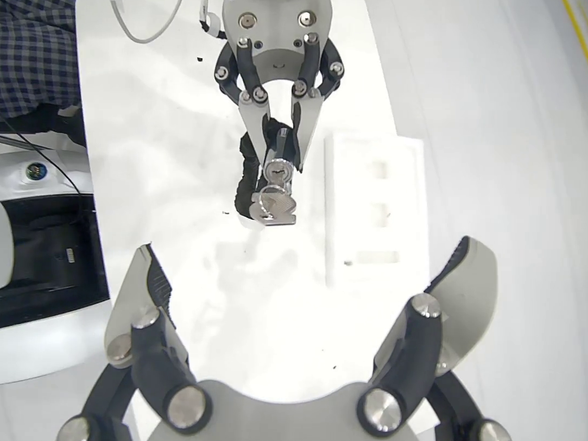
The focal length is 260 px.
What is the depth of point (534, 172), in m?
1.471
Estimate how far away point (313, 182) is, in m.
0.516
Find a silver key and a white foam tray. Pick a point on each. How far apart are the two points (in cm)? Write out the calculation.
Silver key: at (272, 210), depth ≈ 17.9 cm
White foam tray: at (373, 205), depth ≈ 50.6 cm
Offset across the image ≈ 17.4 cm
Depth offset = 50.6 - 17.9 = 32.7 cm
Total distance = √(offset across the image² + depth offset²) = √(17.4² + 32.7²) = 37.0 cm
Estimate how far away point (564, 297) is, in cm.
145.1
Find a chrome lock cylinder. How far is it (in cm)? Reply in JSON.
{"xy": [278, 170], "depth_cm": 16.6}
